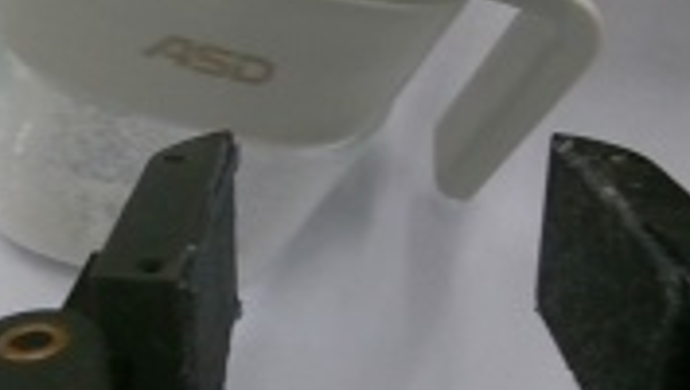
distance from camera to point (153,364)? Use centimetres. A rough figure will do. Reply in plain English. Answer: The distance between the lens and point (153,364) is 8 centimetres.
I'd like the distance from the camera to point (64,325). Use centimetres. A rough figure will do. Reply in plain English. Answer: Seen from the camera, point (64,325) lies at a depth of 7 centimetres.
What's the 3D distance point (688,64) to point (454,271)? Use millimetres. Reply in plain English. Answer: Measured point to point, point (688,64) and point (454,271) are 134 millimetres apart.
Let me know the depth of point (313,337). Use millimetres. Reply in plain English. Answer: The estimated depth of point (313,337) from the camera is 197 millimetres.
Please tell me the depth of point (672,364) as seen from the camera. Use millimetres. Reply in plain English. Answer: From where the picture was taken, point (672,364) is about 78 millimetres away.
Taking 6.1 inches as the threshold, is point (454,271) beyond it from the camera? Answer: Yes.
